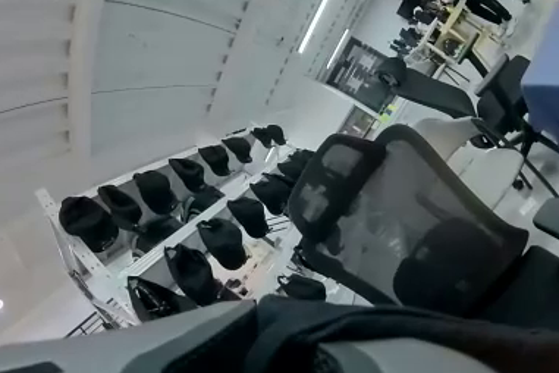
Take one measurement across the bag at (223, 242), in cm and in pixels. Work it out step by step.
Real size ≈ 22.9 cm
Endpoints: (216, 219), (232, 269)
Size in the image = √((232 - 216)² + (269 - 219)²) = 52 px
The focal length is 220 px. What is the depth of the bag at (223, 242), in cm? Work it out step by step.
Depth = focal length × real size / size in the image = 220 × 22.9 / 52 = 96.9 cm
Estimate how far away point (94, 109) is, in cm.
161.3
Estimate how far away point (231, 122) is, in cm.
387.4
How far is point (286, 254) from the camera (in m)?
1.072
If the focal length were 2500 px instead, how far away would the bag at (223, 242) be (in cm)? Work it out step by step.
Depth = focal length × real size / size in the image = 2500 × 22.9 / 52 = 1101.0 cm
